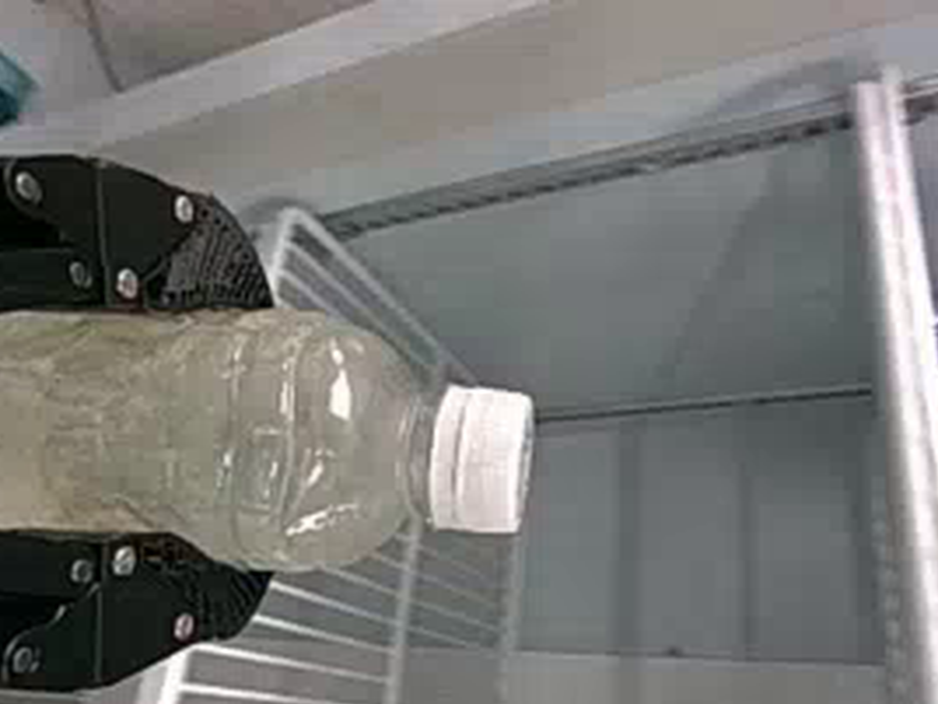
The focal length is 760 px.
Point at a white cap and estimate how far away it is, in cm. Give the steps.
Position in the image: (484, 418)
Endpoints: (473, 531), (487, 392)
Size in the image = √((487 − 473)² + (531 − 392)²) = 140 px
Real size ≈ 2.8 cm
Depth = focal length × real size ÷ size in the image = 760 × 2.8 ÷ 140 = 15.2 cm
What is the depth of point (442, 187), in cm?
38.3
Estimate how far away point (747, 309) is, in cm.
46.9
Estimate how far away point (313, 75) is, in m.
0.332
